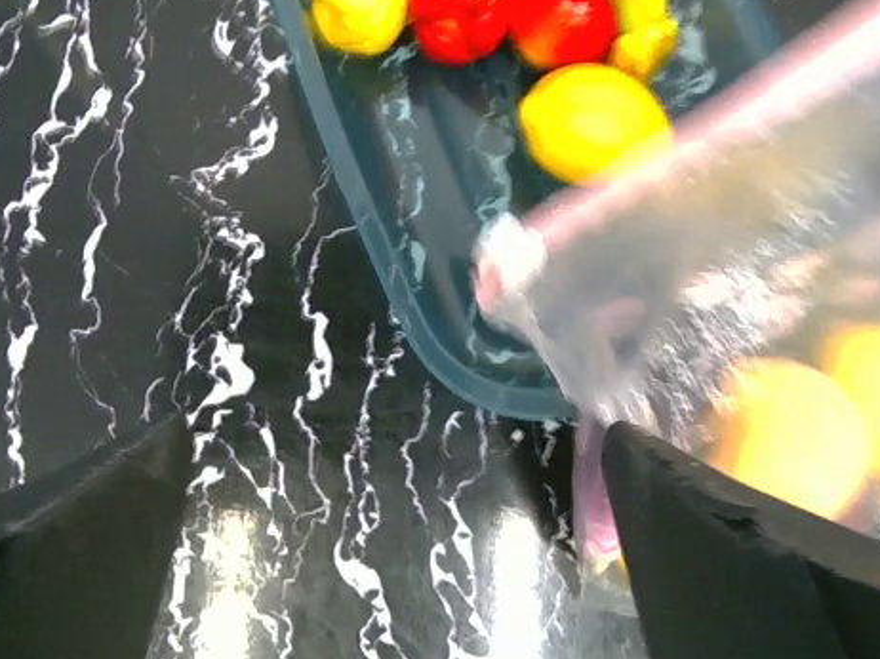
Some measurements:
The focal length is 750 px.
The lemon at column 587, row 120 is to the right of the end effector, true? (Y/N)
Y.

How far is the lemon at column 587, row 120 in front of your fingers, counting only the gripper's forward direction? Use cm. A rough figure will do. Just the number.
28

